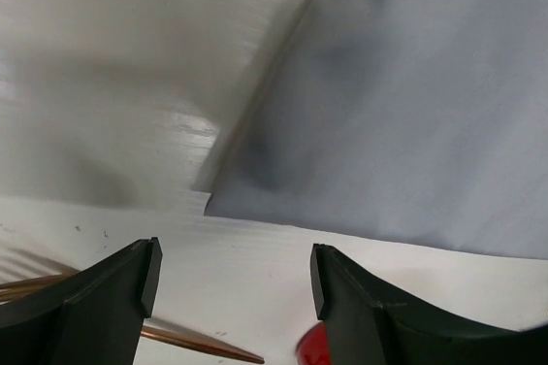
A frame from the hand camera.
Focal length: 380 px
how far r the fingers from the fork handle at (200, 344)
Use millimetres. Roughly 121 millimetres.
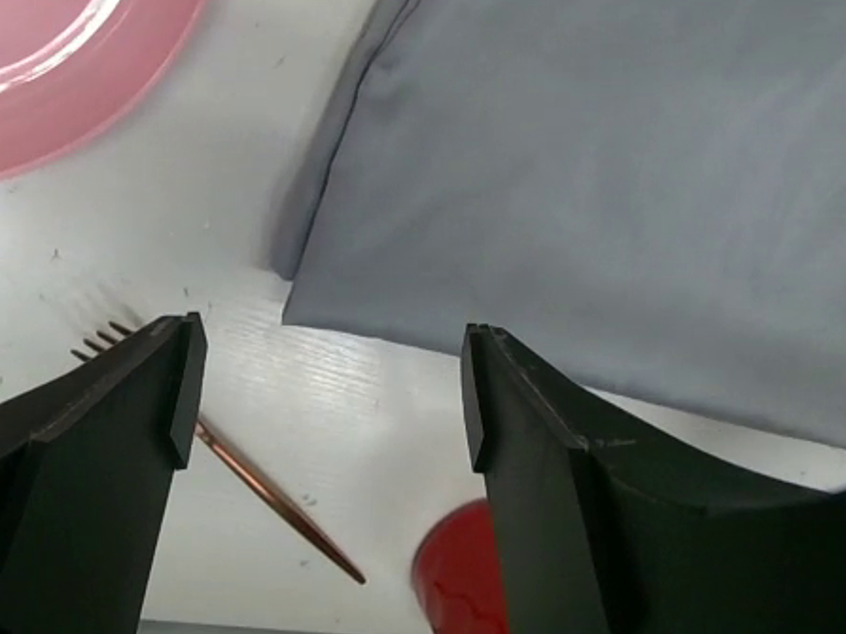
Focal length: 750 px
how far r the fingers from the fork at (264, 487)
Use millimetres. Roughly 221 millimetres.
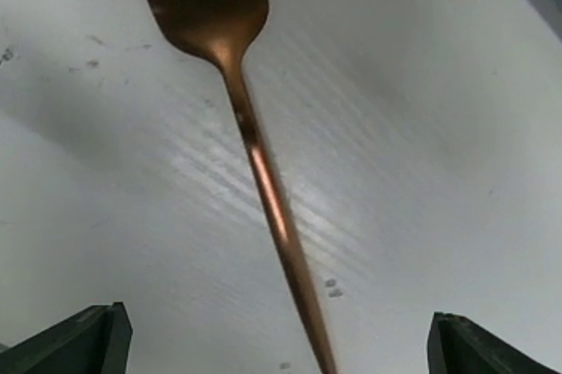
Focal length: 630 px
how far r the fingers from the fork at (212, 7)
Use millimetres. Roughly 74 millimetres.
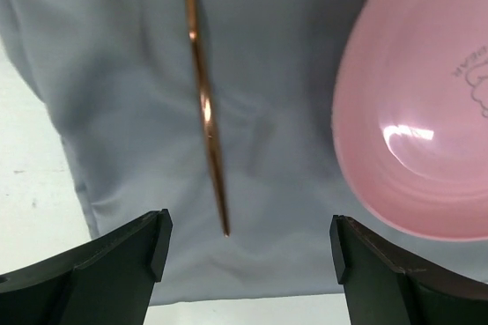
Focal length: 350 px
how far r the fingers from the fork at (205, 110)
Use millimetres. Roughly 73 millimetres.
